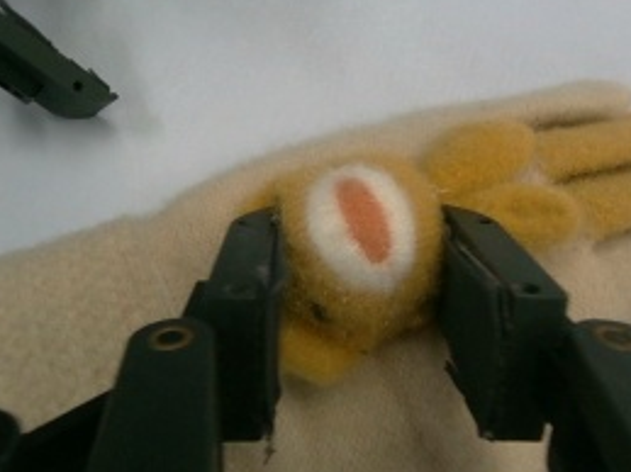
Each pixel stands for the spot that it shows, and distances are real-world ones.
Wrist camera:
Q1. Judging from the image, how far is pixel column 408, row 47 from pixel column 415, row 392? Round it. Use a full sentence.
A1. The segment joining pixel column 408, row 47 and pixel column 415, row 392 has a length of 13 centimeters.

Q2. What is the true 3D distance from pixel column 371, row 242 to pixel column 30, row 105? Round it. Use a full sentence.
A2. The straight-line distance between pixel column 371, row 242 and pixel column 30, row 105 is 14 centimeters.

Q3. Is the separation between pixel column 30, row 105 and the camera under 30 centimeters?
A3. Yes.

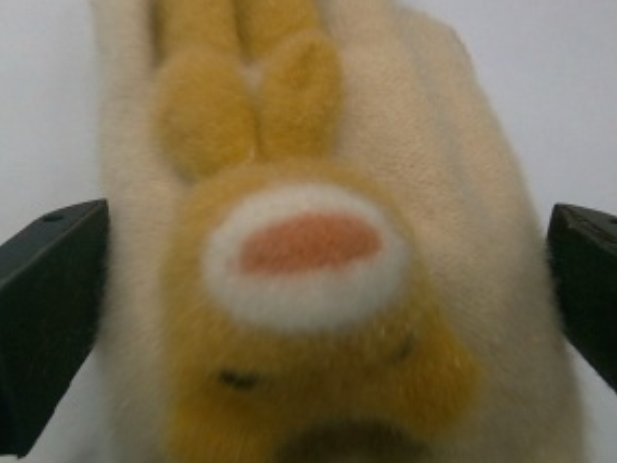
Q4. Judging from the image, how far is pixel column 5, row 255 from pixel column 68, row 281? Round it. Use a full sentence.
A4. The segment joining pixel column 5, row 255 and pixel column 68, row 281 has a length of 1 centimeter.

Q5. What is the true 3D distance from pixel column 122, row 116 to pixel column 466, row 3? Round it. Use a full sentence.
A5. The straight-line distance between pixel column 122, row 116 and pixel column 466, row 3 is 11 centimeters.

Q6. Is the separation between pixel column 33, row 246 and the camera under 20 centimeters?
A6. Yes.

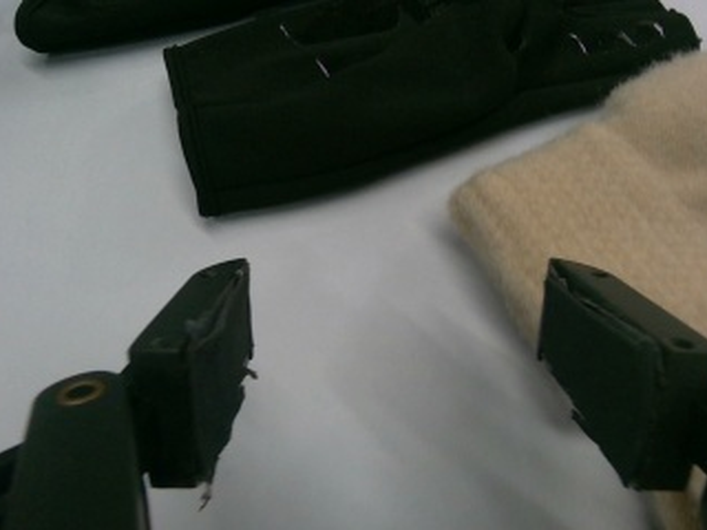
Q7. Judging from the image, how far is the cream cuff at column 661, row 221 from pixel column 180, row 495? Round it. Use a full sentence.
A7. The segment joining the cream cuff at column 661, row 221 and pixel column 180, row 495 has a length of 14 centimeters.

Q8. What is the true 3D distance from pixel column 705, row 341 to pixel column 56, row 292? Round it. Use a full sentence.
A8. The straight-line distance between pixel column 705, row 341 and pixel column 56, row 292 is 17 centimeters.

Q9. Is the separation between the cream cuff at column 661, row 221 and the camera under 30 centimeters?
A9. Yes.

